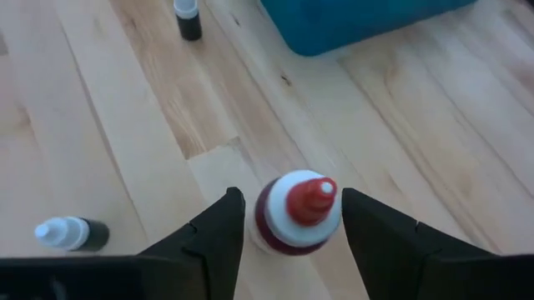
Q1. To avoid crossing, the arm entering from the image's right edge should take which object, the small dark-filled bottle at x=74, y=235 or the red-topped food coloring bottle at x=298, y=212?
A1. the red-topped food coloring bottle

Q2. Going left to right through the image, is the small dark-filled bottle at x=74, y=235 the first of the red-topped food coloring bottle at x=298, y=212 and the small dark-filled bottle at x=74, y=235 you would count?
A2. yes

Q3. If the camera faces along -z, as in OpenGL, which would have the larger z coordinate, the red-topped food coloring bottle at x=298, y=212 or the small dark-filled bottle at x=74, y=235?
A3. the red-topped food coloring bottle

Q4. Of the statements the red-topped food coloring bottle at x=298, y=212 is nearer or the small dark-filled bottle at x=74, y=235 is nearer, regarding closeness to the lens, which one is an error?
A4. the small dark-filled bottle is nearer

